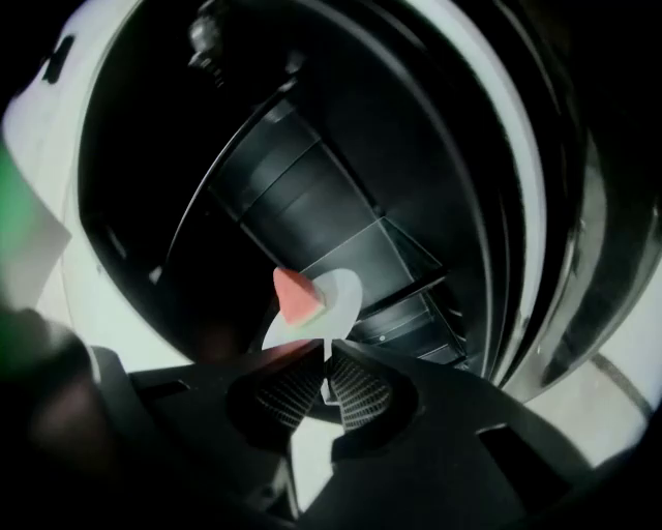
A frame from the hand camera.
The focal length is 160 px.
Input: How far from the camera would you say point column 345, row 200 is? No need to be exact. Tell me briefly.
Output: The depth is 35 cm.
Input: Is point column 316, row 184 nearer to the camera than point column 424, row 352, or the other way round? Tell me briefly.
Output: Point column 316, row 184 is in front.
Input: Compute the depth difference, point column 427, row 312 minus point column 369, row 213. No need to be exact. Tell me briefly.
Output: Close to 15 cm.
